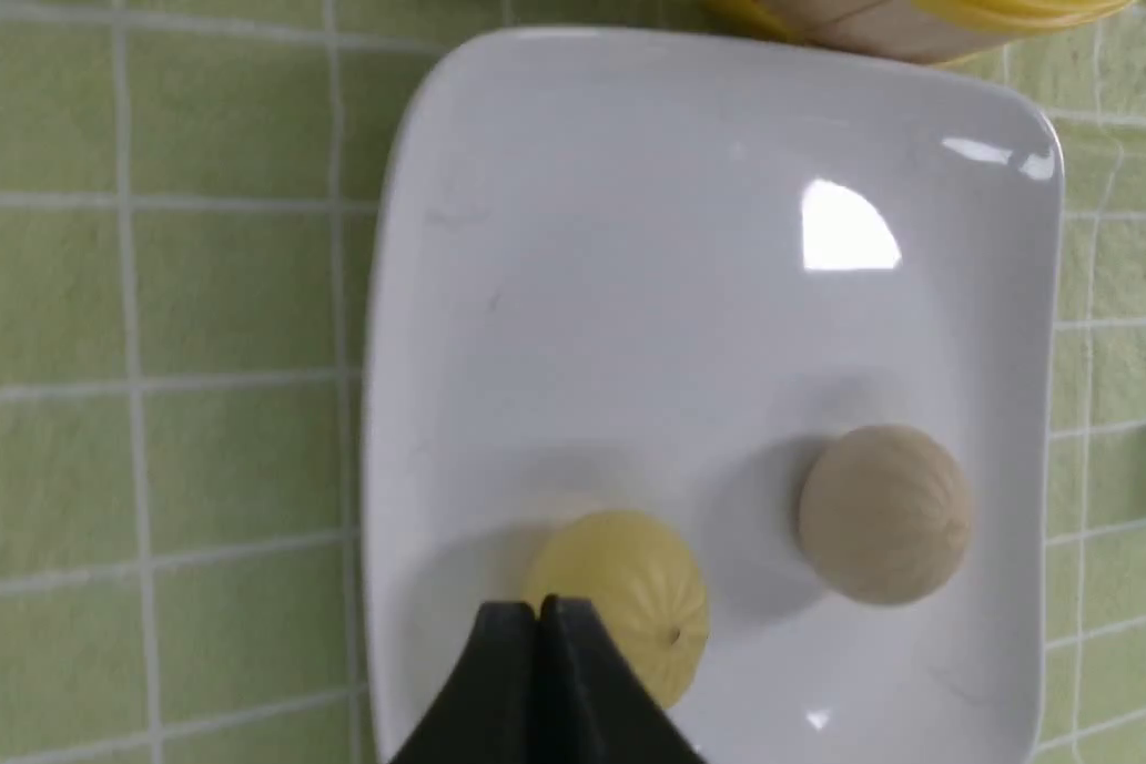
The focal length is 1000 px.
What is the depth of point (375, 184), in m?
0.252
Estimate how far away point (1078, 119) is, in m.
0.364
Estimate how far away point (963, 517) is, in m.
0.289
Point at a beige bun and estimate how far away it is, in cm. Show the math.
Pixel: (884, 513)
Opposite edges: (884, 425), (884, 605)
Size in pixels = 605 - 425 = 180 px
Physical size ≈ 5.3 cm
Depth = focal length · physical size / size in pixels = 1000 · 5.3 / 180 = 29.4 cm
